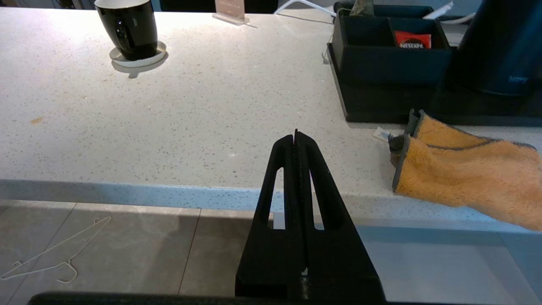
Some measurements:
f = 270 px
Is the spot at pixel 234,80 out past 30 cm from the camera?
Yes
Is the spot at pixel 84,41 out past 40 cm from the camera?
Yes
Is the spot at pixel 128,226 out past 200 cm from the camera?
No
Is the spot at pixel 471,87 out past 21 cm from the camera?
Yes
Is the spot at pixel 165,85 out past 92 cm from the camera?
No
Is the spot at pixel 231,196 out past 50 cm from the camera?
No
